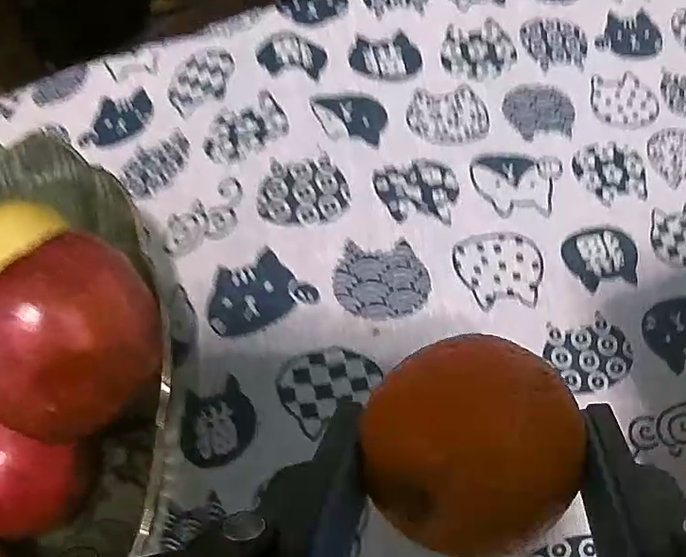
Which is farther from the spot the photo was taken from, the spot at pixel (231, 106) or the spot at pixel (426, 334)?
(A) the spot at pixel (231, 106)
(B) the spot at pixel (426, 334)
A
For this image, determine the depth of the spot at pixel (438, 360).
(A) 0.23 metres
(B) 0.05 metres
(C) 0.11 metres
C
Which is at a greater distance from the camera, the spot at pixel (682, 337) or the spot at pixel (424, 508)?
(A) the spot at pixel (424, 508)
(B) the spot at pixel (682, 337)
B
how far is it the spot at pixel (424, 508) to the spot at pixel (682, 337)
(A) 0.86 metres
(B) 0.41 metres
(C) 0.19 metres
C
What's the distance from my viewpoint to the spot at pixel (607, 477)?
(A) 0.08 metres
(B) 0.17 metres
(C) 0.04 metres
(D) 0.02 metres
A
